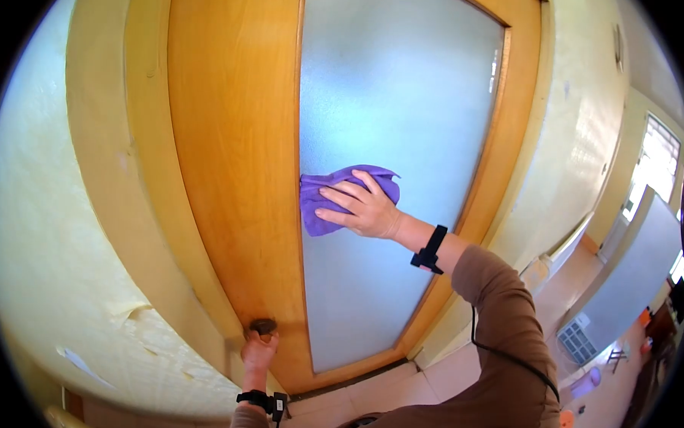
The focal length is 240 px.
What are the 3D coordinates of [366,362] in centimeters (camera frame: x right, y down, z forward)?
(12.8, 78.3, 105.9)

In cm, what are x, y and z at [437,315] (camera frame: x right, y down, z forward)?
(48.8, 51.8, 104.5)

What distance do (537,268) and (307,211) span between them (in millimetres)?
999

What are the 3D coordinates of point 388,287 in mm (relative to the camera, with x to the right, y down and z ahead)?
(210, 333, 1008)

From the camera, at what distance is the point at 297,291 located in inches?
19.10

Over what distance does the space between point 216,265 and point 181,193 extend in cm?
16.2

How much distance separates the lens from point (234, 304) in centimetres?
44.3

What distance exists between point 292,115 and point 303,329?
0.545m

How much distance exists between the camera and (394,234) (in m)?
0.400

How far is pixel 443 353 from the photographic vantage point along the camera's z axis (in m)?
1.130

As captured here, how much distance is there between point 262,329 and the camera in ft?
1.637

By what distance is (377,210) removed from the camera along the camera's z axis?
0.373 metres

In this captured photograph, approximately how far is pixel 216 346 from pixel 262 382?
123 millimetres

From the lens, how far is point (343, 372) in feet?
3.350

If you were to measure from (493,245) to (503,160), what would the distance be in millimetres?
323

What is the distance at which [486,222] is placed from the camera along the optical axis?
0.638 metres

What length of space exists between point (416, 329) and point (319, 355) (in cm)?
72.2

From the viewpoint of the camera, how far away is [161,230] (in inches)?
10.03
